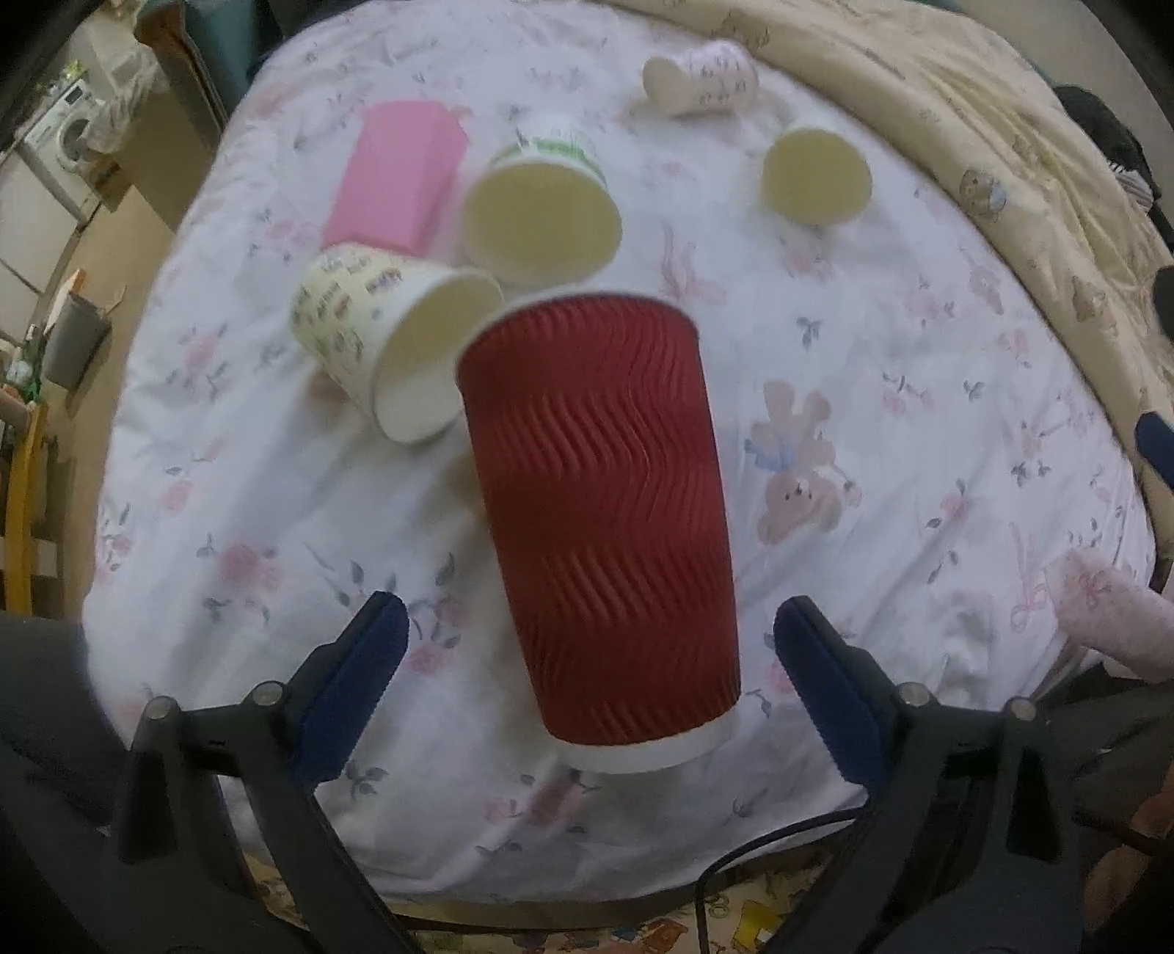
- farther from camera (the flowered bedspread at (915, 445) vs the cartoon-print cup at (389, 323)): flowered bedspread
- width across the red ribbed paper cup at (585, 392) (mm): 66
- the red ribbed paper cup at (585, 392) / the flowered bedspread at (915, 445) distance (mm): 193
